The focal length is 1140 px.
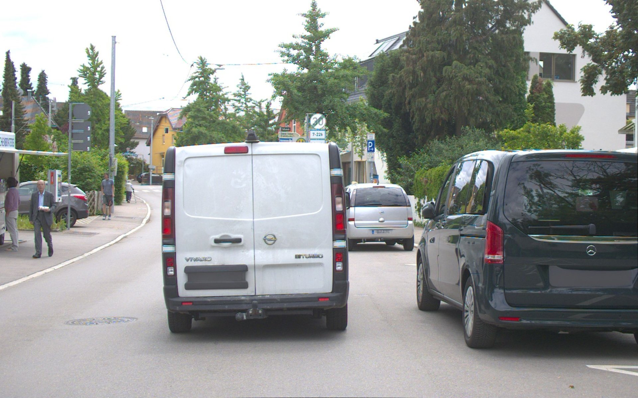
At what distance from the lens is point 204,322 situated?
440 inches

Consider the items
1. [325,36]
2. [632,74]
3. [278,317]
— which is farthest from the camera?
[325,36]

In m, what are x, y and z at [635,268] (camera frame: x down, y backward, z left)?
(0.63, -9.83, -2.75)

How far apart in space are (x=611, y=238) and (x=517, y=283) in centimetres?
88

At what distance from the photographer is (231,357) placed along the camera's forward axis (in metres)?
10.1

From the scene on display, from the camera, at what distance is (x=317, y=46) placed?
142 feet

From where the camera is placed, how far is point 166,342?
11.1m

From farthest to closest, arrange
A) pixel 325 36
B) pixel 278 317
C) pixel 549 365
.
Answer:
pixel 325 36 → pixel 278 317 → pixel 549 365

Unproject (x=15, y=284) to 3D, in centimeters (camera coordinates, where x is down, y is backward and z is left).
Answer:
(144, -1842, 487)

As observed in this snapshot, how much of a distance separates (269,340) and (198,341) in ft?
2.33

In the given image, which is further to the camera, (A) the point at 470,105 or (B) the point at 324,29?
(A) the point at 470,105

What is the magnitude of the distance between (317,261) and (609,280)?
267 cm

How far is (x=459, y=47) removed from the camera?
45149mm

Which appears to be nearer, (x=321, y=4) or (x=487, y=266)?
(x=487, y=266)

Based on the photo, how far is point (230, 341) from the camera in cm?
1110

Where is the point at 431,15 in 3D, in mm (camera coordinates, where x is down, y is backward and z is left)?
(-7037, -44904, -4504)

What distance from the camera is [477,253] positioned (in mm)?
9880

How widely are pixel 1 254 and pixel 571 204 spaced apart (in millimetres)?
16085

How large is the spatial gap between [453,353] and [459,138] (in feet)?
119

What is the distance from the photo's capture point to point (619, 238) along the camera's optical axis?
9.72 meters

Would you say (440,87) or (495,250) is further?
(440,87)

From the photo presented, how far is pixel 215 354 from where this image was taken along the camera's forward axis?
10.3 m

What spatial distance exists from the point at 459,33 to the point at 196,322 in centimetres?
3515
